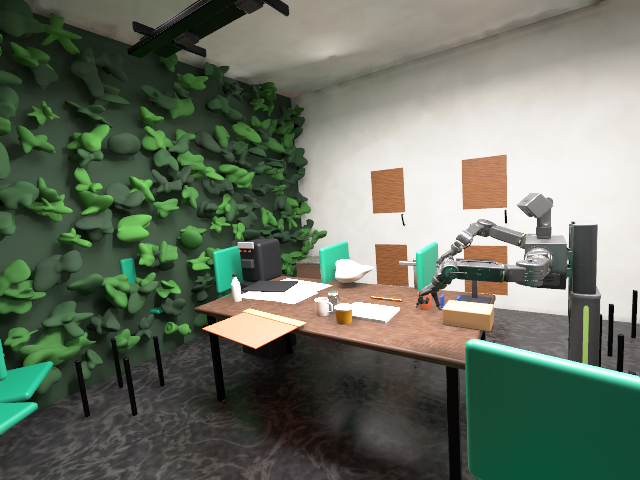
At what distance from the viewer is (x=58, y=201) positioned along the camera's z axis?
2.457 meters

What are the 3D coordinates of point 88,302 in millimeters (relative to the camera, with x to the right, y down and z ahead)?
(-1961, 529, 2748)

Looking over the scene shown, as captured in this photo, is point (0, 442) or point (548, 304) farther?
point (548, 304)

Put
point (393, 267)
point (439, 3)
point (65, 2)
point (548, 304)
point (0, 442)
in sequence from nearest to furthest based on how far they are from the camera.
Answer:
point (0, 442), point (65, 2), point (439, 3), point (548, 304), point (393, 267)

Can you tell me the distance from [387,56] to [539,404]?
3.893 metres

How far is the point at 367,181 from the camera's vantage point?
4.451 metres

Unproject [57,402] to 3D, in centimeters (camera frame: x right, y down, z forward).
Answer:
(-206.8, 128.0, 255.6)

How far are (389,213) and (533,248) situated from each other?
2.810 m

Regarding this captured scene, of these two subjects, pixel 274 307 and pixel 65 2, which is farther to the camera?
pixel 65 2

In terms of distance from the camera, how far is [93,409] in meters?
2.424

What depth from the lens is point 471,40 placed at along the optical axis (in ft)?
11.466

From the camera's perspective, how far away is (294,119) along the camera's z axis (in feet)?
15.589

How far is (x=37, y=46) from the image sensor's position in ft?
8.080

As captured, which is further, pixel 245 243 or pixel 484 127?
pixel 484 127

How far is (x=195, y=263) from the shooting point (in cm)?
341.8

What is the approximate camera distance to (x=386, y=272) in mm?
4492

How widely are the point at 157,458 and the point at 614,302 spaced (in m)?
4.101

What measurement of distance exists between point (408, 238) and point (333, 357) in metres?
1.998

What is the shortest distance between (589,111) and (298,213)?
3506 mm

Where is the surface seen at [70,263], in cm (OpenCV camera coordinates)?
(-188.4, 17.7, 245.0)

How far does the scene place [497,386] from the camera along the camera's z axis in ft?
2.655

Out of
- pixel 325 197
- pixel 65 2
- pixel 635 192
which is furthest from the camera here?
pixel 325 197

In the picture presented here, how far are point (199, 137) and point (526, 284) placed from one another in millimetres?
3325
